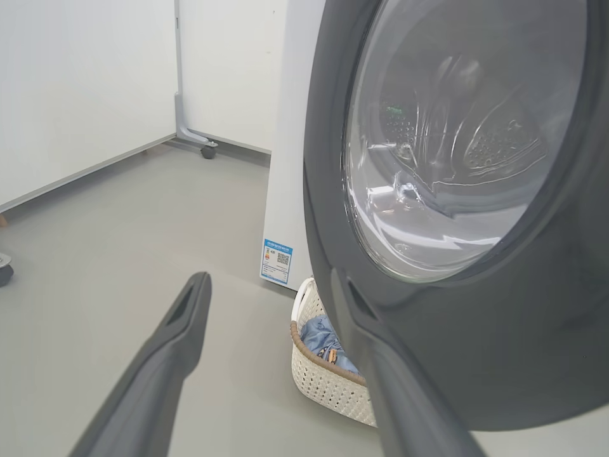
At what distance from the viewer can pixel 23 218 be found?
0.75 meters

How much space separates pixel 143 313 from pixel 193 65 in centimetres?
92.4

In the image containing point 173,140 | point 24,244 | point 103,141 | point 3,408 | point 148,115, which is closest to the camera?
point 3,408

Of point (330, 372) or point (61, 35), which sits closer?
point (330, 372)

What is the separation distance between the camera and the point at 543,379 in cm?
15.6

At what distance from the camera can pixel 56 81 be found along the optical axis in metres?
0.72

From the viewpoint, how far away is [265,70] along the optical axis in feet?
3.43

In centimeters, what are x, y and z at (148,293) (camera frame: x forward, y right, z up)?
(64.3, -34.2, -14.3)

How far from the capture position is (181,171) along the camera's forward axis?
1.13 metres

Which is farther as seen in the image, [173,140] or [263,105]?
[173,140]

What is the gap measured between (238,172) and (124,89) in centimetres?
46.7

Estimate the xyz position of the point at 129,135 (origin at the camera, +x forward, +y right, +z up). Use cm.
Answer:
(99.8, -58.9, 31.6)

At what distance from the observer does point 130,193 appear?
0.94 m

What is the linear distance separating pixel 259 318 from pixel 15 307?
0.50m

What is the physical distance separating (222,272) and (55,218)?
0.51 m

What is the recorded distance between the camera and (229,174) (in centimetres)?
116.8

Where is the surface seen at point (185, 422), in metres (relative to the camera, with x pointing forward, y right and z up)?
(0.451, -0.184, -0.304)

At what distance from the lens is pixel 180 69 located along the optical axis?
1.13 metres

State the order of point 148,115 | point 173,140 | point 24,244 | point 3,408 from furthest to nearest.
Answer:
point 173,140, point 148,115, point 24,244, point 3,408

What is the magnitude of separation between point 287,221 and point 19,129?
0.70 metres

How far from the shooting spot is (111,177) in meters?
1.00

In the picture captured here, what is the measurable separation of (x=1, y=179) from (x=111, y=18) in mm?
527

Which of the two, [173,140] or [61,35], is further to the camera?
[173,140]
